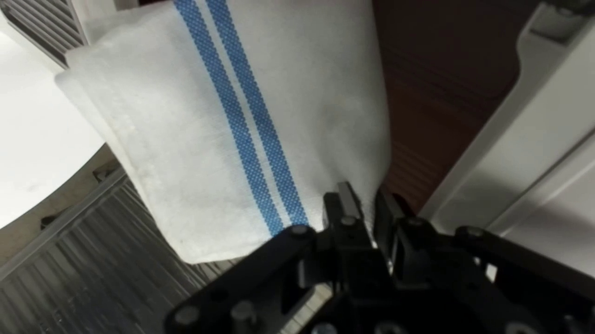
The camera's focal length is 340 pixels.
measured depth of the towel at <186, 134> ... 18.1 centimeters
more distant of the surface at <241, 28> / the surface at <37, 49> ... the surface at <37, 49>
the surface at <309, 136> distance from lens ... 17.5 centimeters
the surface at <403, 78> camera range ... 42.0 centimeters
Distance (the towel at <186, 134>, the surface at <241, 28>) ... 6.2 centimeters
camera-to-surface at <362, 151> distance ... 17.3 centimeters
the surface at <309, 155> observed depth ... 17.6 centimeters
